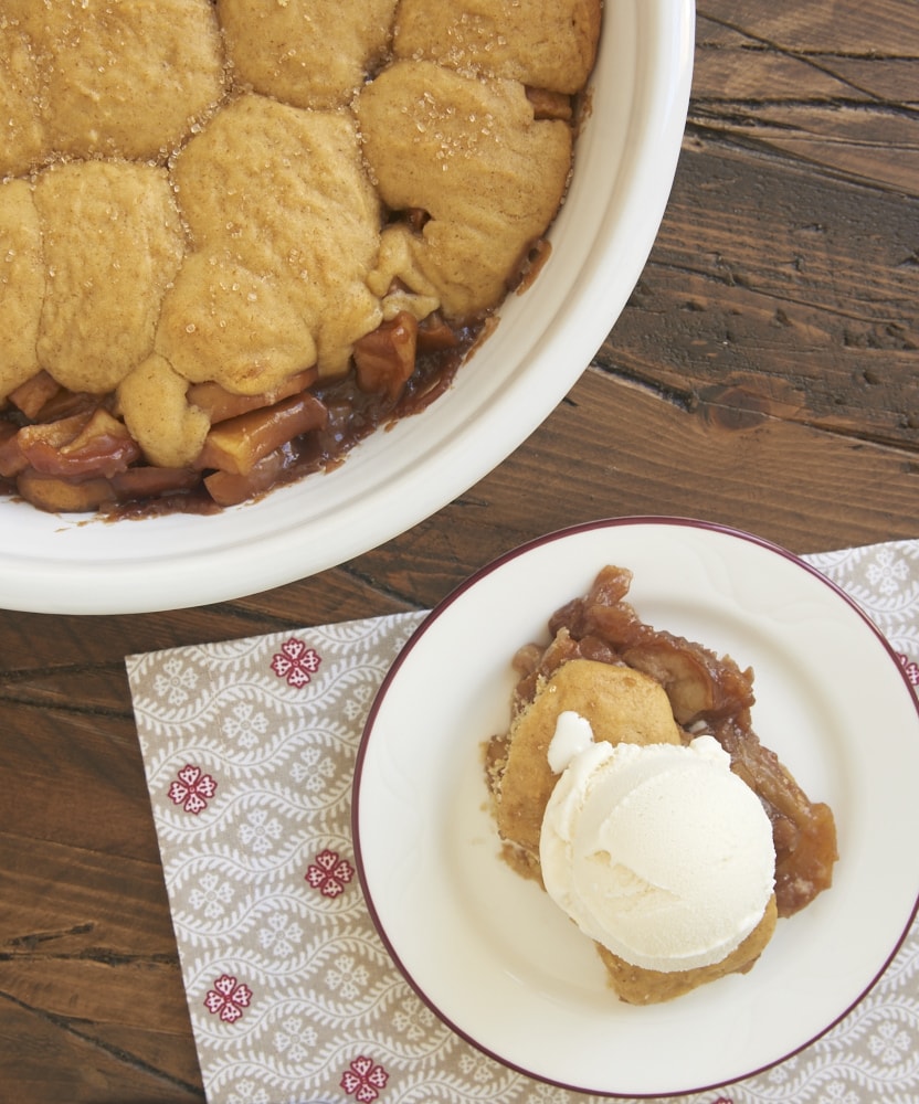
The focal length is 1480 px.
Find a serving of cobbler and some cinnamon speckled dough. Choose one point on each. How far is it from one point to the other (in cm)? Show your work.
Serving of cobbler: at (648, 711), depth: about 43.3 cm
Cinnamon speckled dough: at (536, 782), depth: about 43.5 cm
Gap across the image: about 3.9 cm
Depth gap = 43.5 - 43.3 = 0.2 cm
Straight-line distance = sqrt(gap across the image^2 + depth gap^2) = sqrt(3.9^2 + 0.2^2) = 3.9 cm
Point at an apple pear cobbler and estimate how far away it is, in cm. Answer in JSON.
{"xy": [652, 798], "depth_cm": 42.0}
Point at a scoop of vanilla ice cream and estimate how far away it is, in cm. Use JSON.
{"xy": [654, 848], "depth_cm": 42.2}
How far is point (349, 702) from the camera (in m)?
0.452
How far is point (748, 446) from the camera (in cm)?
44.9
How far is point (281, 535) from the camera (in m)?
0.366
